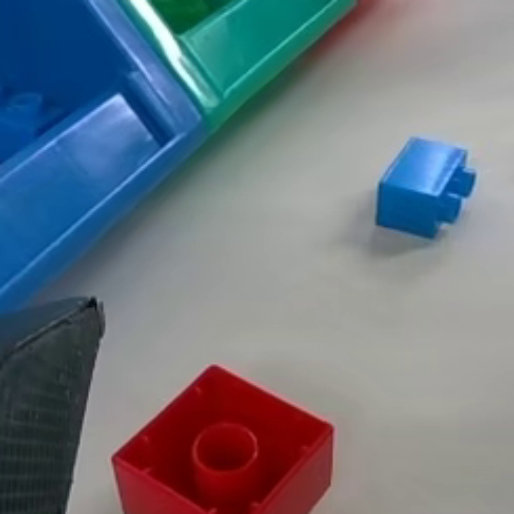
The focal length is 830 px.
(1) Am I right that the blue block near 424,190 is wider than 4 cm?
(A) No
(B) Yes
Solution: A
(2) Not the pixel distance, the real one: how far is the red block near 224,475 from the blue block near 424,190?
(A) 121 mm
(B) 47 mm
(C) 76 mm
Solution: A
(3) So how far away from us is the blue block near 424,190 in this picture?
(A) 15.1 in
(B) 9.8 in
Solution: B
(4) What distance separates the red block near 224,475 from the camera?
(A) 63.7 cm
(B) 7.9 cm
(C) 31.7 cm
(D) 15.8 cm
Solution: D
